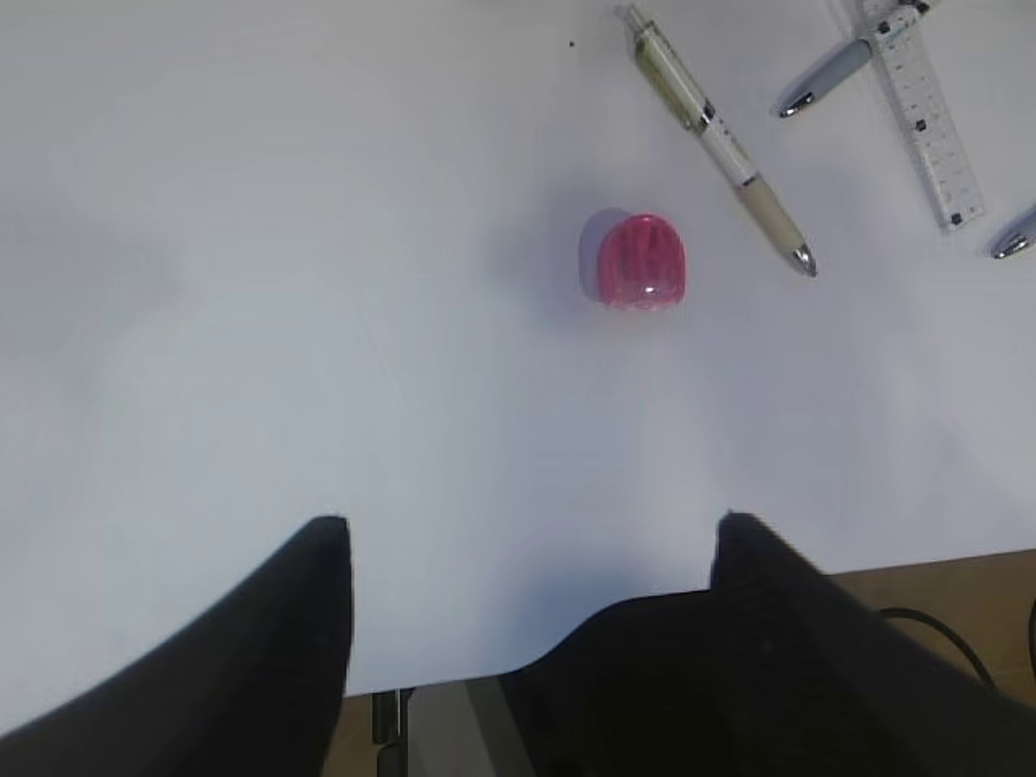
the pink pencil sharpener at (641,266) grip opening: 1.5 in
